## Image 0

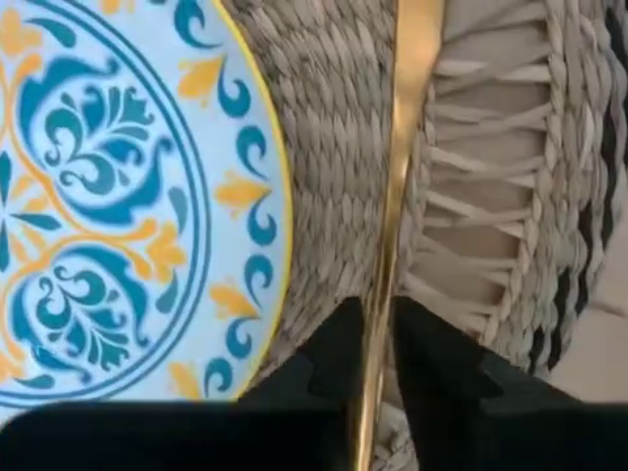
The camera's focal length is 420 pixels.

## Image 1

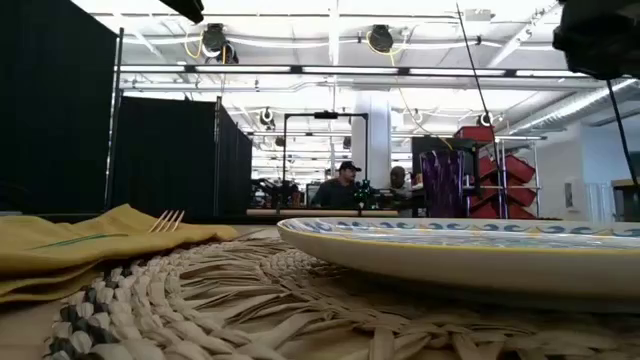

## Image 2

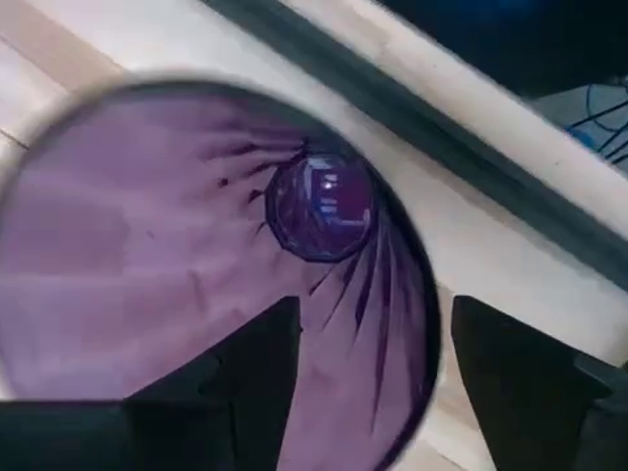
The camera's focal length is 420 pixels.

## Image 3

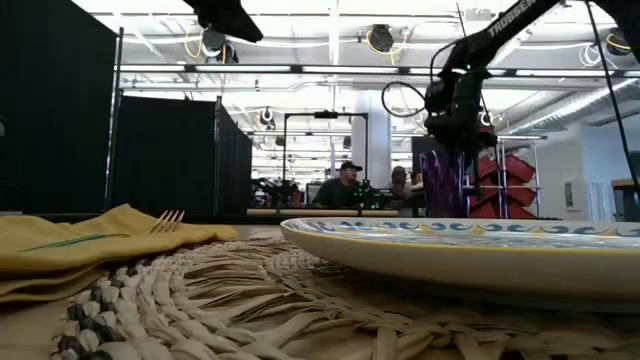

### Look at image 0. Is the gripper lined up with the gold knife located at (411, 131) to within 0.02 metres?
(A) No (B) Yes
A

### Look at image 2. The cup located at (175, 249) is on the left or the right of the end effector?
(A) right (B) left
B

